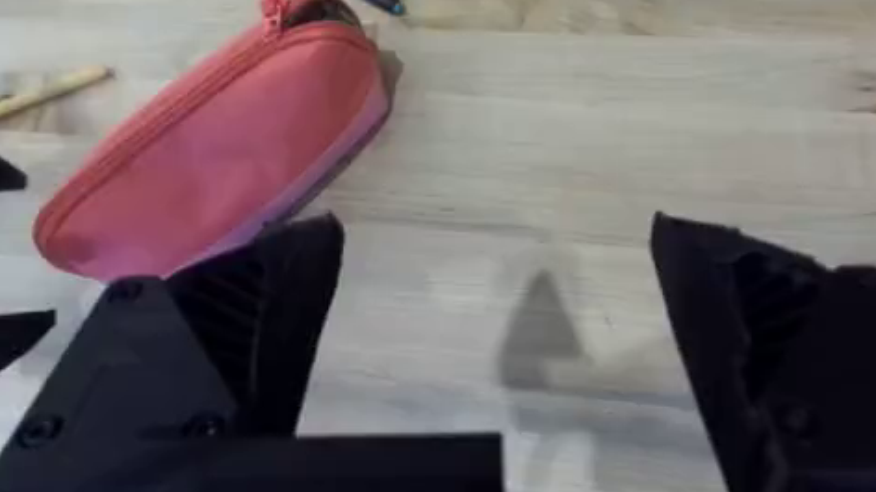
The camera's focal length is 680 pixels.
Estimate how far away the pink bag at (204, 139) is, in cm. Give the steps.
Real size ~ 10.2 cm
Edges: (156, 97), (287, 212)
Size in pixels = sqrt((287 - 156)**2 + (212 - 97)**2) = 174 px
Distance from the camera = focal length * real size / size in pixels = 680 * 10.2 / 174 = 39.9 cm
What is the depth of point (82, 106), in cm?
50.6
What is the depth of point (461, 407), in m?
0.404
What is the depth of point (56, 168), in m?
0.498
